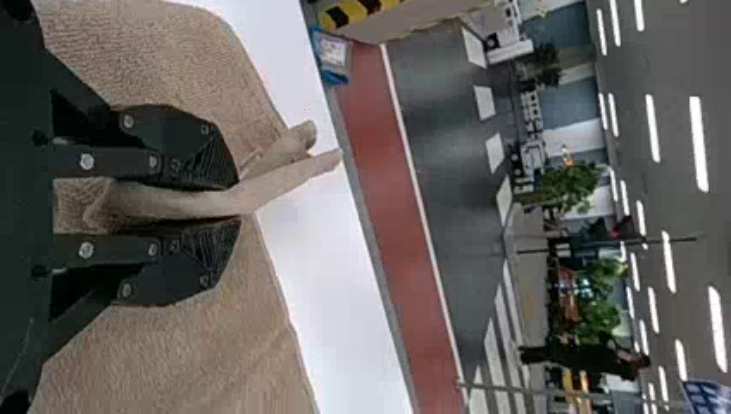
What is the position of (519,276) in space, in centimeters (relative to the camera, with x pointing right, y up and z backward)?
(283.0, -131.2, -683.5)

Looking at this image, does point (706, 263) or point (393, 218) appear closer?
point (393, 218)

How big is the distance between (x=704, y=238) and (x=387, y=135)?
520.0cm

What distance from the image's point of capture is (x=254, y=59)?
329 millimetres

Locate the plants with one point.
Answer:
(569, 188)

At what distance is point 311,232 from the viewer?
36.9cm

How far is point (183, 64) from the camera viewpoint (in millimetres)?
258

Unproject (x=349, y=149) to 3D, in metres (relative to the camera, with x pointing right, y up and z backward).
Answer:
(-0.096, 0.328, -2.183)

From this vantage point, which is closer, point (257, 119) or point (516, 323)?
point (257, 119)

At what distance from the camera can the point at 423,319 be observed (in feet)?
9.475

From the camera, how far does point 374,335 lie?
44.9 centimetres

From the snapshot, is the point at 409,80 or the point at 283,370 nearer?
the point at 283,370

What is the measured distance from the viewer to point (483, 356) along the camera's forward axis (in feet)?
13.769

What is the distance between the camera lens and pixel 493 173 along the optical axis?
645.8 centimetres

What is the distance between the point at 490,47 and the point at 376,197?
719.3 cm

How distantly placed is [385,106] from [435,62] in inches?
72.74

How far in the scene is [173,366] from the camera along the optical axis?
21.8 centimetres

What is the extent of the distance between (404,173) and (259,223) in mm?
2669
